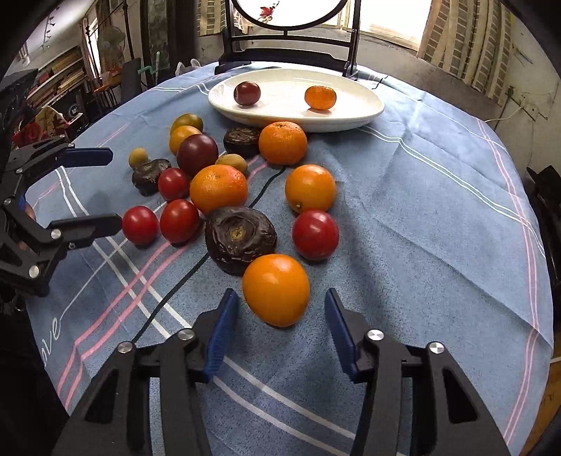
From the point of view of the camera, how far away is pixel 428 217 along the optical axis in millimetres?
164

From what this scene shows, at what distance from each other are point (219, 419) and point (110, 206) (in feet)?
0.694

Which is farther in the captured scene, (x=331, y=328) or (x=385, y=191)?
(x=385, y=191)

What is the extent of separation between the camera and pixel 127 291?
0.120 m

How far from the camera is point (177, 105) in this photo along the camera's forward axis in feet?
0.983

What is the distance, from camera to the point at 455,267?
13.4 cm

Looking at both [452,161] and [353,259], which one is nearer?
[353,259]

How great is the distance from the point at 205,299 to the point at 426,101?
62.8 centimetres

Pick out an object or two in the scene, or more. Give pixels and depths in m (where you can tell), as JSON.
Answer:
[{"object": "small mandarin", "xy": [320, 97], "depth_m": 0.236}, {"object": "black stand", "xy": [288, 39]}, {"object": "white oval plate", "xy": [365, 105], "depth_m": 0.266}, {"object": "red tomato", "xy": [139, 225], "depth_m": 0.131}, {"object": "thin black cable", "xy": [195, 269]}, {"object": "orange", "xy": [276, 289], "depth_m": 0.101}]

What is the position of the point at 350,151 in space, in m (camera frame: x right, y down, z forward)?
(0.075, -0.096, 0.213)

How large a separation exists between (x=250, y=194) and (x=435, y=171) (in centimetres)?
22.3

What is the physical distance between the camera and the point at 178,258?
5.47 inches

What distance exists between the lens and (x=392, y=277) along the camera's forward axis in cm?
11.6

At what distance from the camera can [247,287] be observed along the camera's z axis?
0.358 ft

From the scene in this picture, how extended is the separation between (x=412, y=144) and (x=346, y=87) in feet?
0.537

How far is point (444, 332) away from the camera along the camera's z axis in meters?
0.106

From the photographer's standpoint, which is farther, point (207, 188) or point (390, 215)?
point (390, 215)

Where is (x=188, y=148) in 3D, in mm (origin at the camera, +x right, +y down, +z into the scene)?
(-81, -79, 165)
